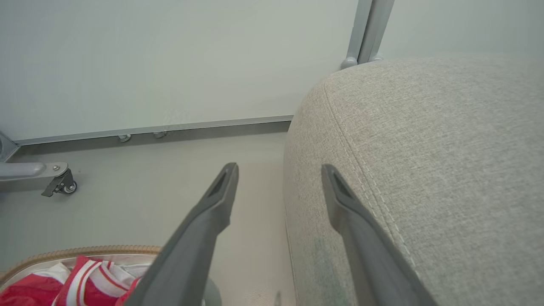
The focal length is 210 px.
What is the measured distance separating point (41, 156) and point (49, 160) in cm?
4.0

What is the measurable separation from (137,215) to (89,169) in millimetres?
250

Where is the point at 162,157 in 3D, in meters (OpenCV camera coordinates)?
(-0.319, 0.017, 0.608)

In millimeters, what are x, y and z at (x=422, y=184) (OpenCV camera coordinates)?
(94, 20, 128)

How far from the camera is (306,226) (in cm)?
19.6

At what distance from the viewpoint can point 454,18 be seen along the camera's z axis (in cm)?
45.6

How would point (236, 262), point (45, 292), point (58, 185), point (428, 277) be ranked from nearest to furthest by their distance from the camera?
1. point (428, 277)
2. point (45, 292)
3. point (236, 262)
4. point (58, 185)

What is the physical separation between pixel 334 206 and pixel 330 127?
5.07 inches

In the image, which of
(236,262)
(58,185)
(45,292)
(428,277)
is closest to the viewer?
(428,277)

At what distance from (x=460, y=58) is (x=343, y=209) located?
27.0 centimetres

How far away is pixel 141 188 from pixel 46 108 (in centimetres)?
31.7

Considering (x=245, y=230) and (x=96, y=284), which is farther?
(x=245, y=230)

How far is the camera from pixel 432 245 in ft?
0.36

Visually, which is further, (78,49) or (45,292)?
(78,49)

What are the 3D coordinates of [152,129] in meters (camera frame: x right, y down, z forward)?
(-0.340, -0.065, 0.594)

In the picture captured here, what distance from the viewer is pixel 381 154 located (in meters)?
0.15

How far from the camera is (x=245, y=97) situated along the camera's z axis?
553 mm

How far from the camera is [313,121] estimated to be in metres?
0.23

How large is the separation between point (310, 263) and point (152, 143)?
25.07 inches

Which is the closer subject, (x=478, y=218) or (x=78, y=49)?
(x=478, y=218)

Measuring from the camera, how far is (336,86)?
0.23 meters

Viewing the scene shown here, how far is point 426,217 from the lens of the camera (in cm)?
11.7

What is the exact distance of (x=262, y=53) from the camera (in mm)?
477
